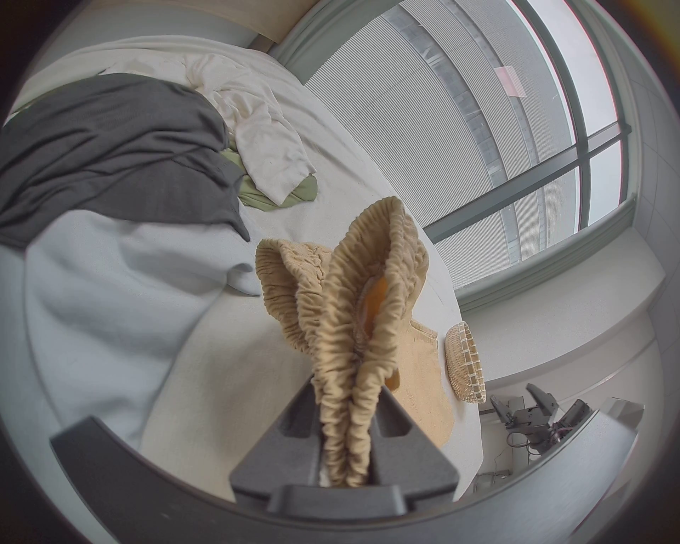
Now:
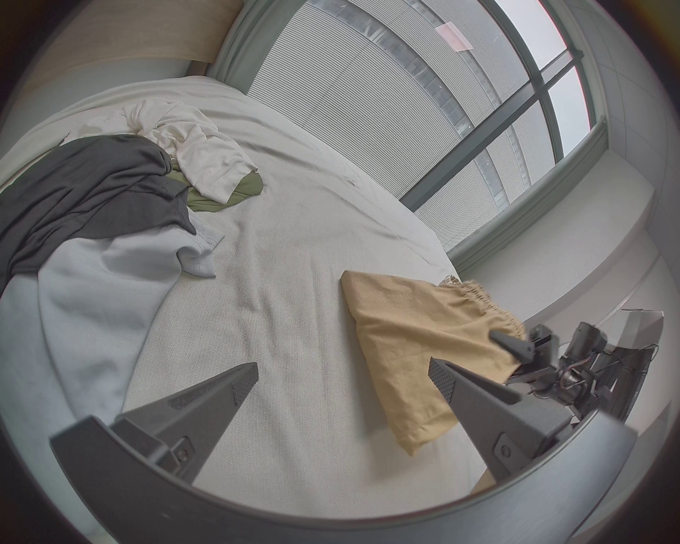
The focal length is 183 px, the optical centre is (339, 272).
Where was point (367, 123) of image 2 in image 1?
[412, 147]
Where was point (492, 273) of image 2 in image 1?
[488, 322]
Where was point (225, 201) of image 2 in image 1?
[281, 202]
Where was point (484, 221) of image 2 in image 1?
[495, 270]
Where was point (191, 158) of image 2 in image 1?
[252, 139]
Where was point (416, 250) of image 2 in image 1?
[432, 289]
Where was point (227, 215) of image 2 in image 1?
[279, 219]
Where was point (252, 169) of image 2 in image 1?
[310, 171]
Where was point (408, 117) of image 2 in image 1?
[452, 153]
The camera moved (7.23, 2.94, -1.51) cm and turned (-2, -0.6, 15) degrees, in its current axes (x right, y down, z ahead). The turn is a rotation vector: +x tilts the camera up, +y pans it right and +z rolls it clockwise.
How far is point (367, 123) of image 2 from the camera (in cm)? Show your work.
Same point in image 1: (412, 147)
Lens distortion: too large to triangulate
Depth ~ 93.8 cm
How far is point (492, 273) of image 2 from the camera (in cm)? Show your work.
Same point in image 1: (488, 322)
Lens distortion: too large to triangulate
Depth ~ 155.9 cm
